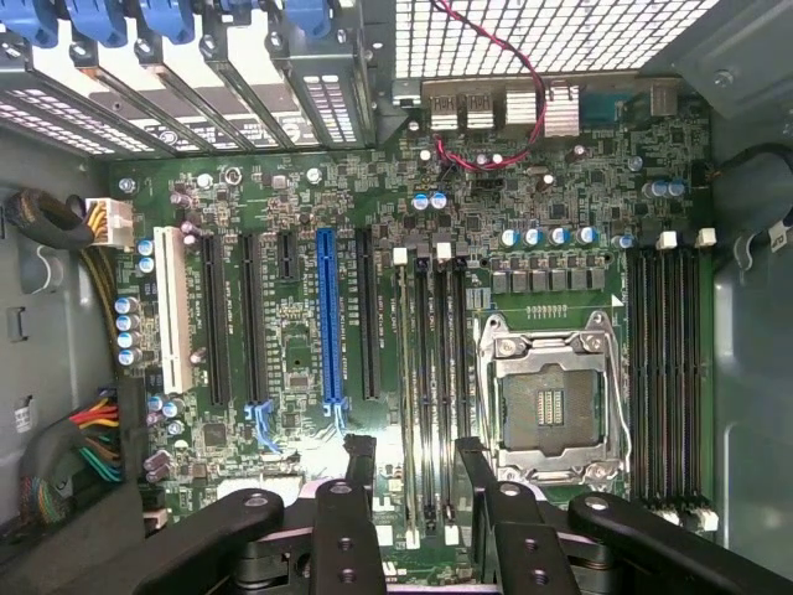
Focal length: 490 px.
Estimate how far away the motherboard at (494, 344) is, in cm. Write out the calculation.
Actual span ~ 30.8 cm
Edges: (148, 392), (711, 314)
Span in the image = sqrt((711 - 148)**2 + (392 - 314)**2) = 568 px
Depth = focal length * actual span / span in the image = 490 * 30.8 / 568 = 26.6 cm
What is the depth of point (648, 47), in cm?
19.9
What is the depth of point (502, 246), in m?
0.26
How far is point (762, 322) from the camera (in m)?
0.23
